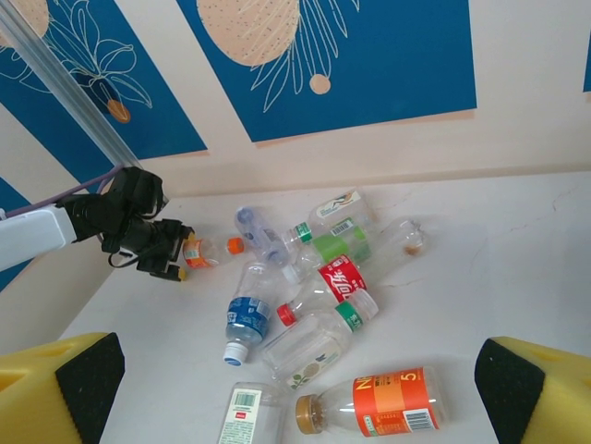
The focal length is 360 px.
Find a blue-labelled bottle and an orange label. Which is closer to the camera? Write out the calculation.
Blue-labelled bottle: pixel (251, 307), depth ≈ 52.4 cm
Orange label: pixel (391, 401), depth ≈ 36.0 cm
Comparison: 36.0 < 52.4
Answer: orange label
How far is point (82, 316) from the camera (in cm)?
76.4
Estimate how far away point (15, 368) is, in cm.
7.1
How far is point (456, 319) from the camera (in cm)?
45.3
